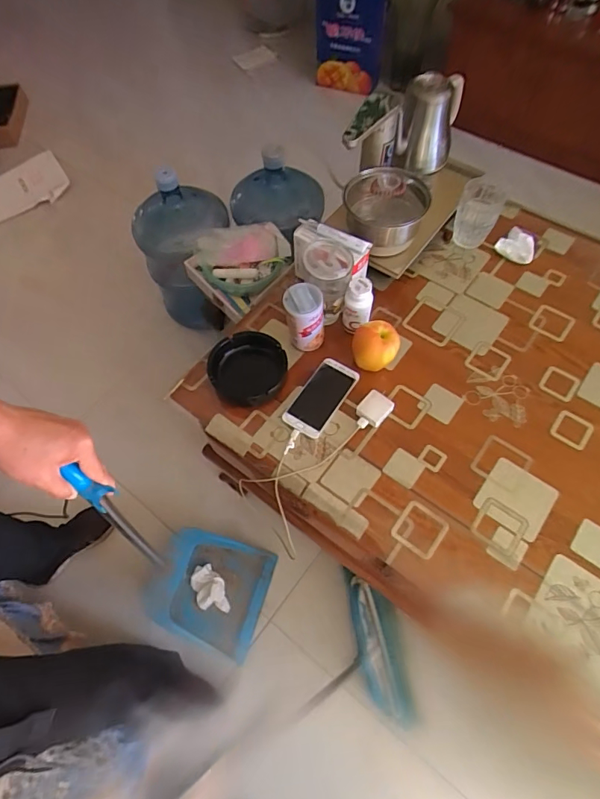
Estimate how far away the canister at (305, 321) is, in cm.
79.6
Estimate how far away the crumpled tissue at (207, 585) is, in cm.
106.8
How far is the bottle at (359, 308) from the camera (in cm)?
81.1
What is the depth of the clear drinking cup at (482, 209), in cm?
89.0
